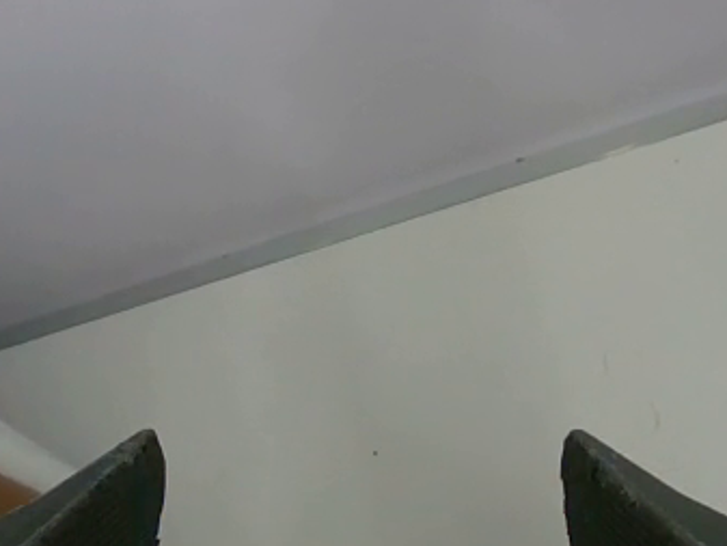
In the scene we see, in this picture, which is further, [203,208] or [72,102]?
[203,208]

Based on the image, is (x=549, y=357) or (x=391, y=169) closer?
(x=549, y=357)

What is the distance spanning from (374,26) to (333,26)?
0.027 meters

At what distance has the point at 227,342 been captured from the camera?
0.665 metres

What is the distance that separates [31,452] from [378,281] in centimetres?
27.8

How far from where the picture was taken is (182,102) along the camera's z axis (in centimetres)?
60.2

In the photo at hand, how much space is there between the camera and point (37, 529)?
98 mm

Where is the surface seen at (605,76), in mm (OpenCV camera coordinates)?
(174, -141, 617)

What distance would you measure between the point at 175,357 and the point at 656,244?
37.5cm

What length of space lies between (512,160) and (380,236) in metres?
0.120

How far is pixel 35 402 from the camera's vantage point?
70.4 cm

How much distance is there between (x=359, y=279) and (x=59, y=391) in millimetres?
273

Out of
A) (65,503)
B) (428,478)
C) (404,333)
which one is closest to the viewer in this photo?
(65,503)

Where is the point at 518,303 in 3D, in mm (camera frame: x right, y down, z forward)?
(109, 22, 593)

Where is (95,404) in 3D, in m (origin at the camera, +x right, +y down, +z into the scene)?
(-0.217, 0.107, 0.680)

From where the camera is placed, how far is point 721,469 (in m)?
0.485

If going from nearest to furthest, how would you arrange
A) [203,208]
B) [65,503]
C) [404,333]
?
[65,503]
[404,333]
[203,208]

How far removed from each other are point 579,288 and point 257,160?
10.17 inches

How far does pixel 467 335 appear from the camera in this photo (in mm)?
594

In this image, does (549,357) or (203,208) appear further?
(203,208)

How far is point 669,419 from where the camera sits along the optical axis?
0.511m

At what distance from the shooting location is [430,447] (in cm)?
55.8

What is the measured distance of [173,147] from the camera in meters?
0.635
